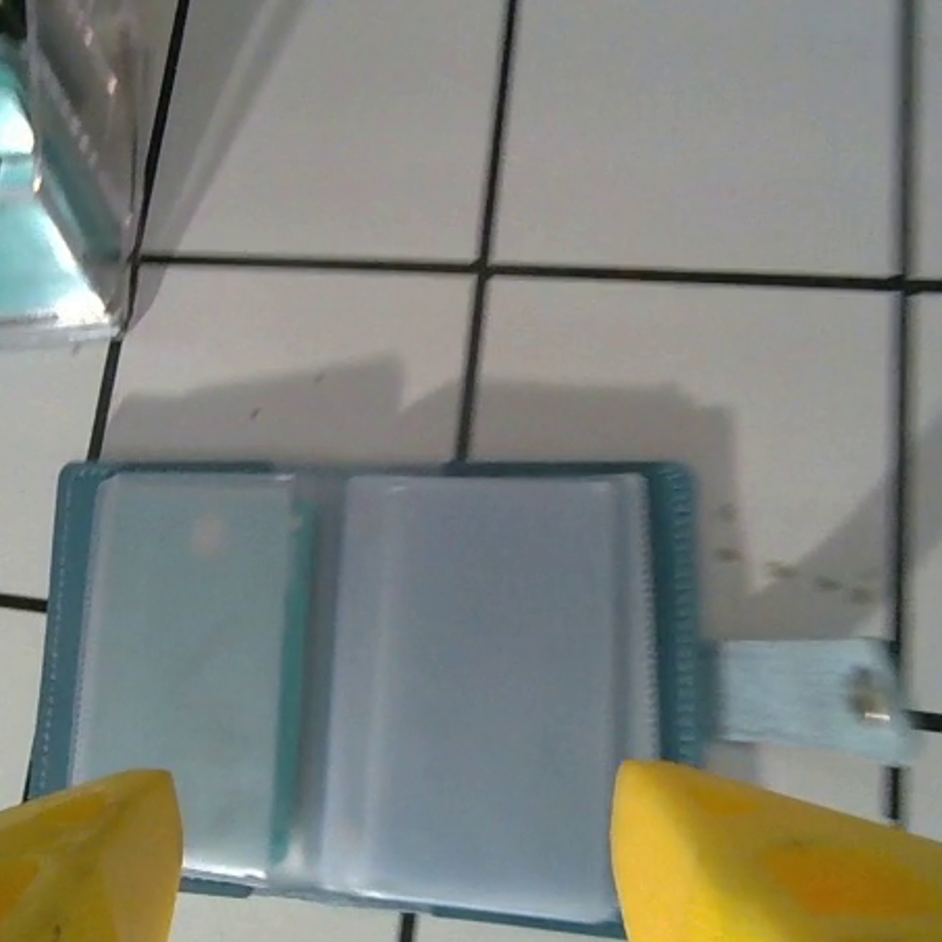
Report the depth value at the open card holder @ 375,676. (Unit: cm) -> Around 19.0cm.
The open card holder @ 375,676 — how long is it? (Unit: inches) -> Around 6.2in.
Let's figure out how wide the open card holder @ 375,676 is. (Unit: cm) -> Around 9.9cm.
